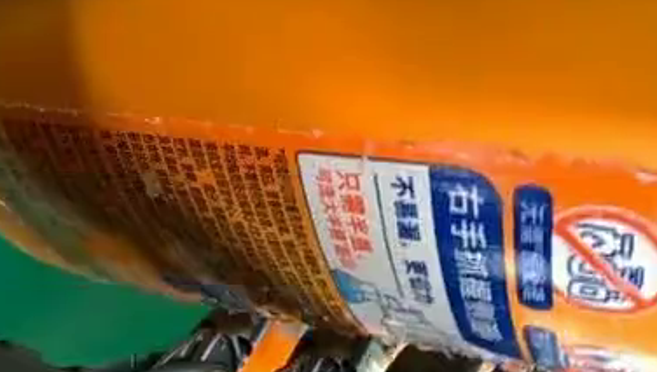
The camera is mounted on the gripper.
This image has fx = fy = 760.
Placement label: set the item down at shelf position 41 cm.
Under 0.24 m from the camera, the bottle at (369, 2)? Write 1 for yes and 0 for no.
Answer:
1
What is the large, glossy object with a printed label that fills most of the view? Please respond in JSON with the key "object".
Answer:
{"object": "bottle"}
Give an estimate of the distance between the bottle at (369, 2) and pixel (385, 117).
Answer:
~0.015 m
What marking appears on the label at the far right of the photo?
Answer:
A red circle with a diagonal bar is printed over a line drawing at the far right of the label.
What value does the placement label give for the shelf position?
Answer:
41 cm
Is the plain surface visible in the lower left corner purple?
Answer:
No, it is green.
